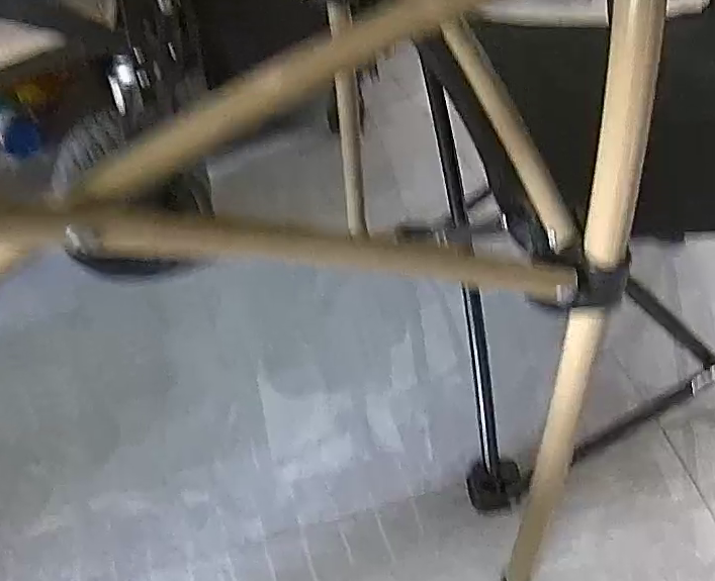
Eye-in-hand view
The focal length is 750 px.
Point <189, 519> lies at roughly 58.1 centimetres from the camera.
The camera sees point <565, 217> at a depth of 34.0 centimetres.
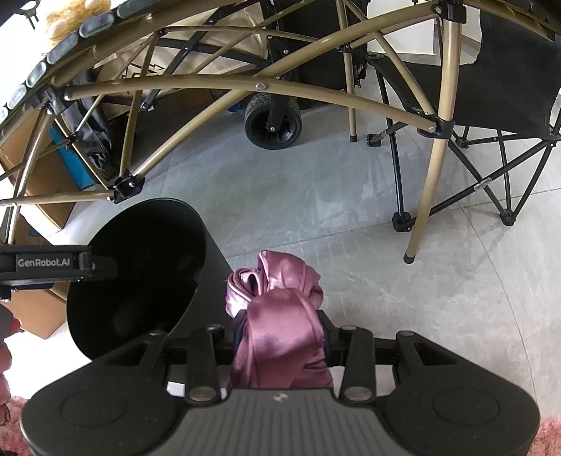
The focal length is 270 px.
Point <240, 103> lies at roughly 101.7 centimetres from the camera.
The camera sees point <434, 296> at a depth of 43.7 centimetres.
